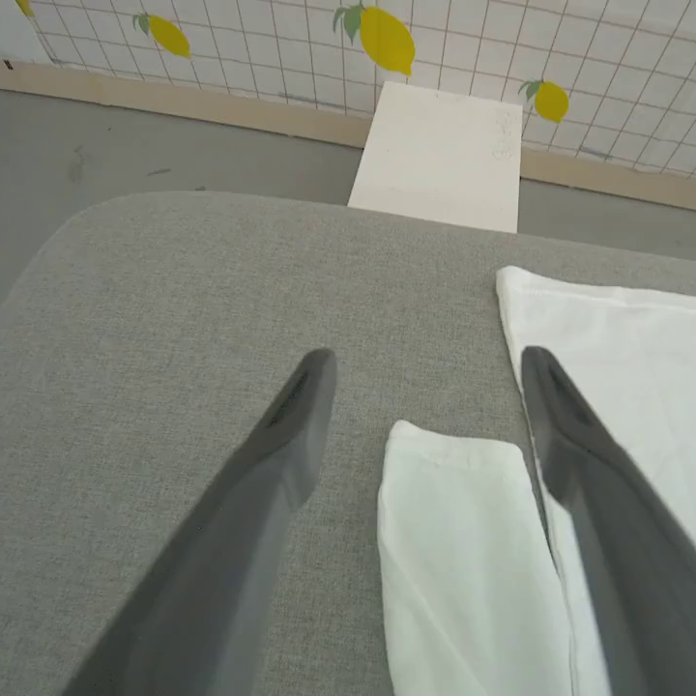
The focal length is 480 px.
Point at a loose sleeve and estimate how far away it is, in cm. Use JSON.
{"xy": [450, 464], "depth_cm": 22.7}
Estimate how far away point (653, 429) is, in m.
0.249
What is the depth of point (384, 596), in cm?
20.0
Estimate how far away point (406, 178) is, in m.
0.647
